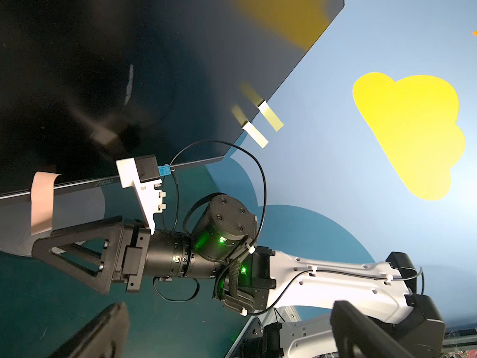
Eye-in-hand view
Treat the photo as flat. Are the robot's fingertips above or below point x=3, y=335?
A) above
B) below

A)

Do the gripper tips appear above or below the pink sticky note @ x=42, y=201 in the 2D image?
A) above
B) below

B)

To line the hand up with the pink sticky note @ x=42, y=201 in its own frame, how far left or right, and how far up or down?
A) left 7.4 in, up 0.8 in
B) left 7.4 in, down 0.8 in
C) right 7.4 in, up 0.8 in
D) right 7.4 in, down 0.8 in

B)

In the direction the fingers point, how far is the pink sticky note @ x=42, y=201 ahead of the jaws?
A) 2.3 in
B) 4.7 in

B)

